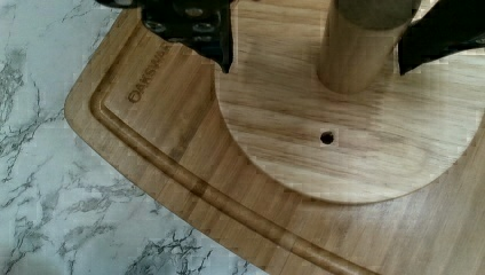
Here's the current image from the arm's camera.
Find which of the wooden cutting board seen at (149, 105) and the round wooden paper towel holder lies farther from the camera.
the wooden cutting board
